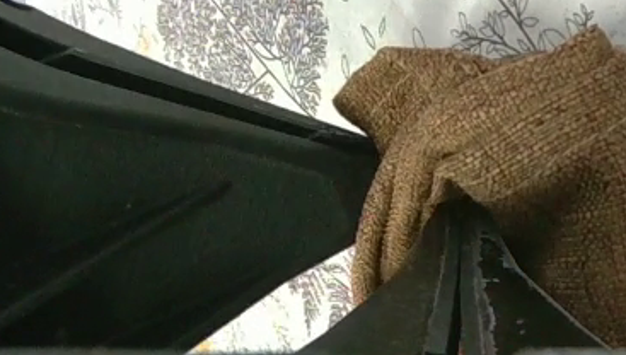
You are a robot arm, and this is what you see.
camera depth of the spot at (x=65, y=171):
12.8 centimetres.
distance from the spot at (x=65, y=171) to the spot at (x=273, y=188):
3.4 centimetres.
range to the spot at (x=539, y=65):
12.3 centimetres.
